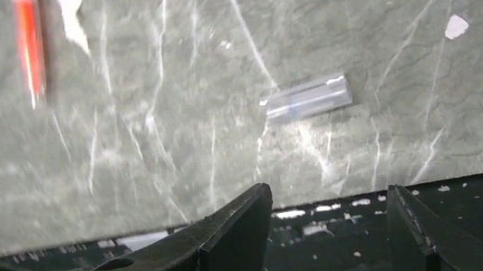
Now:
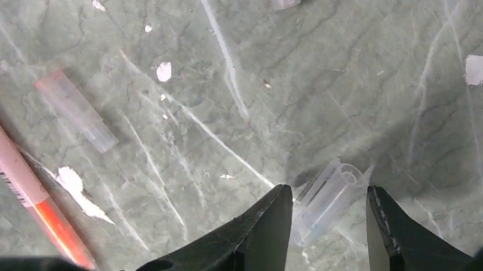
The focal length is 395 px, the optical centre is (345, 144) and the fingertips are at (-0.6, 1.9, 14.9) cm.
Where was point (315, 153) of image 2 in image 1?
[312, 49]
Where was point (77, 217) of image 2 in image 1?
[54, 34]
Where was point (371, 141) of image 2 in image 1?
[359, 56]
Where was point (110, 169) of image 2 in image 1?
out of view
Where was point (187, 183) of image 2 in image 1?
[187, 38]
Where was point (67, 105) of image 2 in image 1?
out of view
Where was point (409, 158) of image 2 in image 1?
[381, 80]
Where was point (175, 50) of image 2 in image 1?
out of view
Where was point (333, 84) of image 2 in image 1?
out of view
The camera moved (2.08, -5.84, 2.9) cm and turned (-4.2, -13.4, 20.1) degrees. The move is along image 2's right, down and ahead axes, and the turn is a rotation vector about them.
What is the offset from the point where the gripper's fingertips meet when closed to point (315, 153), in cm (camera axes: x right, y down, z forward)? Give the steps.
Same point in image 1: (312, 49)
Lens distortion: small
Without the rotation = (312, 49) rotated by (4.2, 13.4, -20.1) degrees = (367, 20)
Disparity in y = 20 - 153 = -133 px
Pixels from centre = 20 - 144 = -124 px
Depth = (focal length * move down - pixels from centre * move ahead) / disparity = (395 * (-5.84) - (-124) * 2.9) / (-133) = (-2306.8 - (-359.6)) / (-133) = -1947.2 / (-133) = 14.6 cm
Right of the camera = (x - centre x) * depth / focal length = (315 - 345) * 14.6 / 395 = -1.1 cm
Down from the camera = (y - centre y) * depth / focal length = (153 - 144) * 14.6 / 395 = 0.3 cm
Offset = (right, down, depth) - fingertips = (-1.1, 0.3, 14.6) - (-0.6, 1.9, 14.9) = (-0.5, -1.6, -0.3) cm
Between the fingers? maybe
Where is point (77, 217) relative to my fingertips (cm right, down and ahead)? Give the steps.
Same point in image 1: (54, 34)
Lens distortion: small
Without the rotation = (54, 34) rotated by (4.2, 13.4, -20.1) degrees = (152, 100)
Disparity in y = 100 - 217 = -117 px
Pixels from centre = 100 - 144 = -44 px
Depth = (focal length * move down - pixels from centre * move ahead) / disparity = (395 * (-5.84) - (-44) * 2.9) / (-117) = (-2306.8 - (-127.6)) / (-117) = -2179.2 / (-117) = 18.6 cm
Right of the camera: about -12.8 cm
Down from the camera: about 3.5 cm
Offset = (right, down, depth) - fingertips = (-12.8, 3.5, 18.6) - (-0.6, 1.9, 14.9) = (-12.2, 1.6, 3.7) cm
Between the fingers? no
